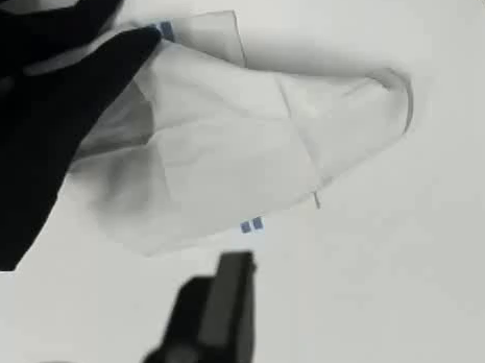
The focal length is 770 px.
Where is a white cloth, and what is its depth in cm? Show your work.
Position in the image: (219, 139)
Opposite edges: (168, 23), (287, 206)
Span in pixels = √((287 − 168)² + (206 − 23)²) = 218 px
True span ≈ 21.5 cm
Depth = focal length × true span / span in pixels = 770 × 21.5 / 218 = 75.9 cm
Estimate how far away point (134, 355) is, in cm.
89.2
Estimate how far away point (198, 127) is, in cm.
75.1
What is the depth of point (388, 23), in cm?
72.2
